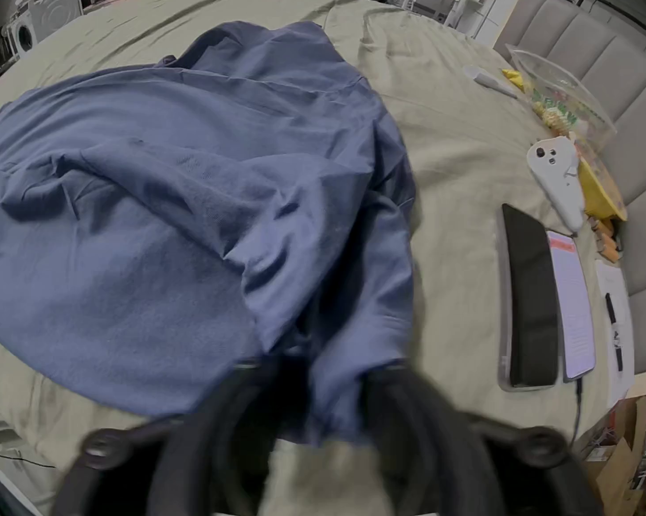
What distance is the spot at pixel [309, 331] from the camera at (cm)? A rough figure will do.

around 12 cm

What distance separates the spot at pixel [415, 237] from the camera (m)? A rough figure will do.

around 0.17 m

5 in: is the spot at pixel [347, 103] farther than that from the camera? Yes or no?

yes

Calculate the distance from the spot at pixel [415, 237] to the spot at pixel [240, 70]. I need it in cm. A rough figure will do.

around 23 cm

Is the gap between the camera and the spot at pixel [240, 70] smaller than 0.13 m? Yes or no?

no

